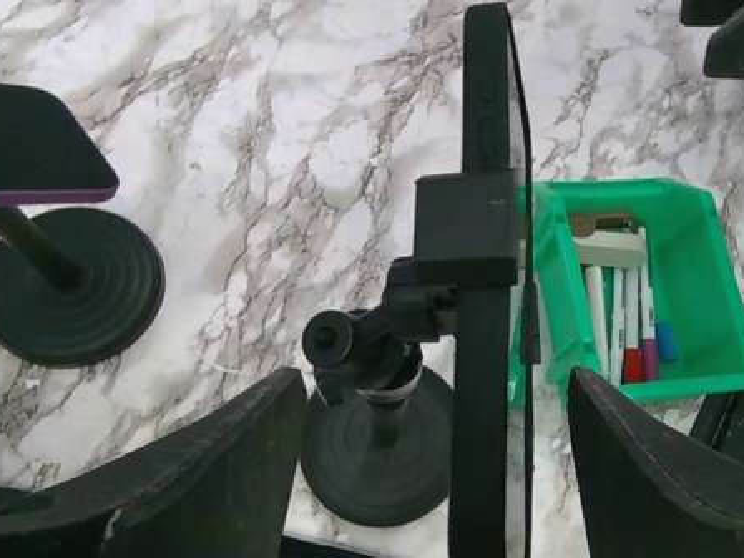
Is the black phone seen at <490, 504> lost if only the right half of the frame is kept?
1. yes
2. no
2
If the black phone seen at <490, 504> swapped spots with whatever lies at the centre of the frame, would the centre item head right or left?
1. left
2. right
2
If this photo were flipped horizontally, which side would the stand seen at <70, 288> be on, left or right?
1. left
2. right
2
